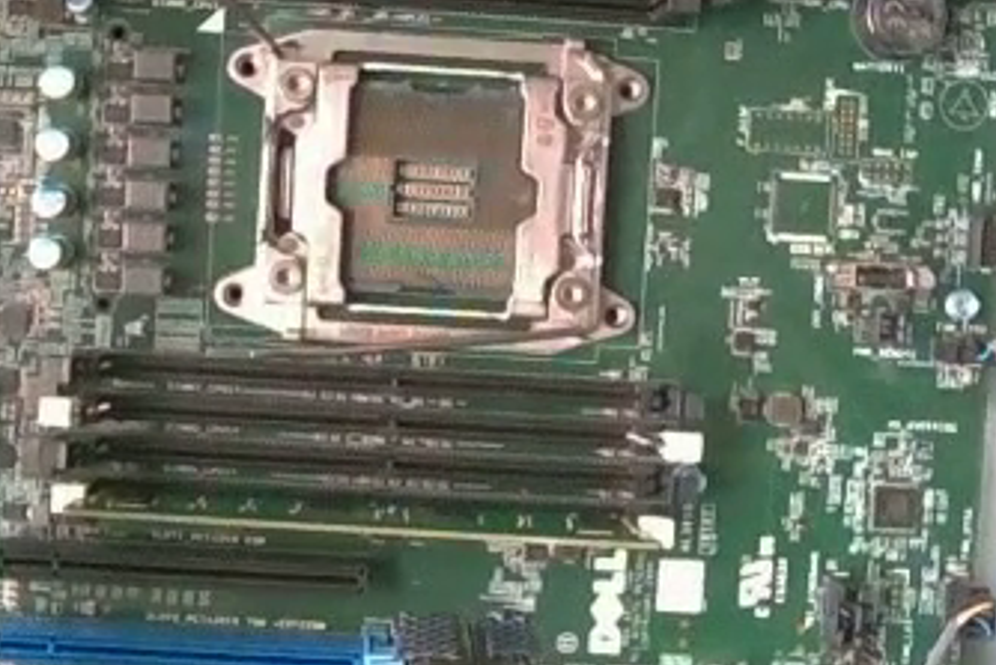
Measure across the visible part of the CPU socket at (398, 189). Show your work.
Actual span ≈ 8.4 cm
Edges: (259, 183), (605, 198)
Apparent span = √((605 − 259)² + (198 − 183)²) = 346 px
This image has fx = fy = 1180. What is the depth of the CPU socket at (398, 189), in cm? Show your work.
Depth = focal length × actual span / apparent span = 1180 × 8.4 / 346 = 28.6 cm
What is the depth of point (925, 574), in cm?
29.7
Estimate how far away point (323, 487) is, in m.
0.29
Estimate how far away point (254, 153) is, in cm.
29.1
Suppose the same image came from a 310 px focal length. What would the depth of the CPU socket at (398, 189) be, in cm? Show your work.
Depth = focal length × actual span / apparent span = 310 × 8.4 / 346 = 7.5 cm
